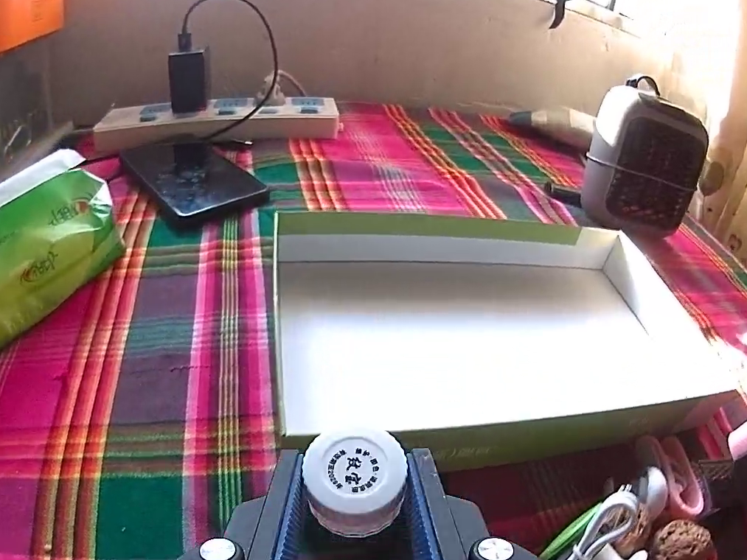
If a reach ended at the black phone instead of the white bottle cap at [355, 470], which way must the arm go to fix it, left or right? Right
A person stands in front of the camera, facing it. Which of their hands, left or right, is nearer to the black phone? Right
In a depth visualization where nearer surfaces are drawn brighter, which would appear darker, the white bottle cap at [355, 470] or the black phone? The black phone
Which of the white bottle cap at [355, 470] or the black phone survives longer if the picture is cropped upward from its bottom? The black phone
